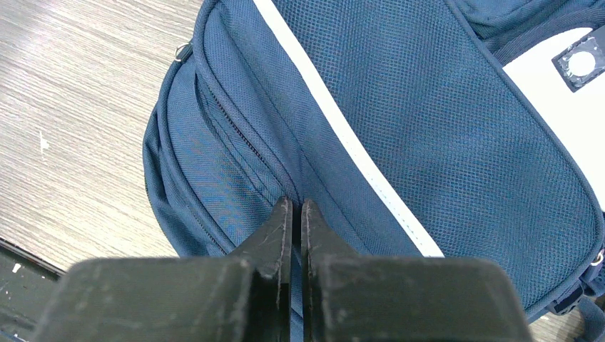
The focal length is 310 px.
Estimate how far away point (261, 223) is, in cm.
14.6
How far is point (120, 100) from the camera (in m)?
0.317
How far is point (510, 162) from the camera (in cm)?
17.0
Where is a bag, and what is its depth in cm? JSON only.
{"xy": [343, 102], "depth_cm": 16.4}
